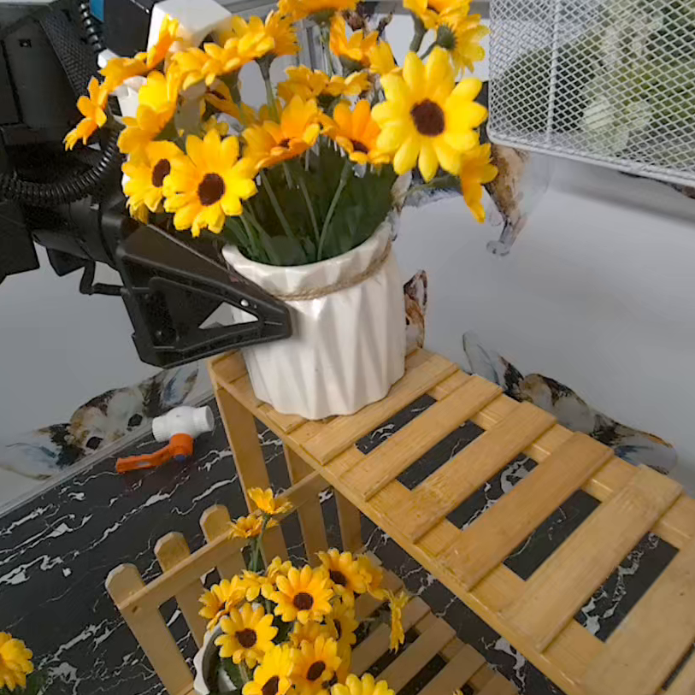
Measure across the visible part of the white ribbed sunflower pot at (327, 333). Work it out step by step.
True size ≈ 7.6 cm
Edges: (315, 263), (344, 415)
Size in the image = √((344 - 315)² + (415 - 263)²) = 155 px
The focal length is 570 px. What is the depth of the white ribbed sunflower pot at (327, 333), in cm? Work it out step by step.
Depth = focal length × true size / size in the image = 570 × 7.6 / 155 = 27.9 cm
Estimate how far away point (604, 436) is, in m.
0.656
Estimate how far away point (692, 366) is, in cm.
54.1
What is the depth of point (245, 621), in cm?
35.4
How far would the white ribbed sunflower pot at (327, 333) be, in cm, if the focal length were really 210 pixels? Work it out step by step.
Depth = focal length × true size / size in the image = 210 × 7.6 / 155 = 10.3 cm
